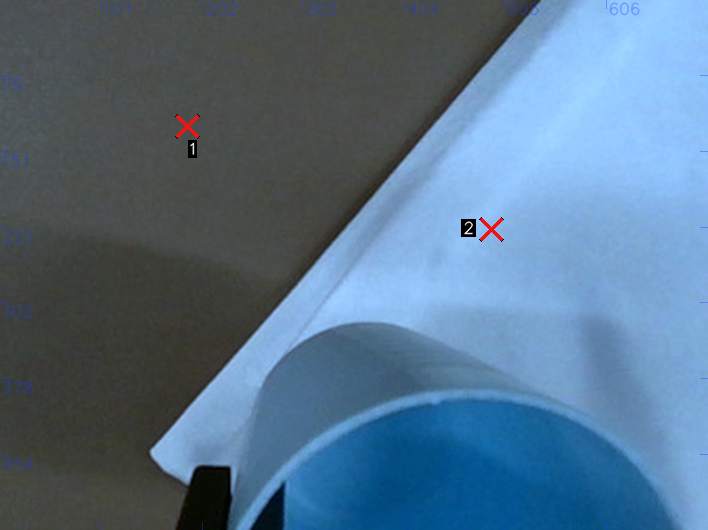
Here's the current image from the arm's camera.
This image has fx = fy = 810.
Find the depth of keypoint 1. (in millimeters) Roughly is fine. 252 millimeters.
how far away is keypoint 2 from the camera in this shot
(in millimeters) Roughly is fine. 266 millimeters.
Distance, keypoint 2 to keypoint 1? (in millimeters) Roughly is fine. 103 millimeters.
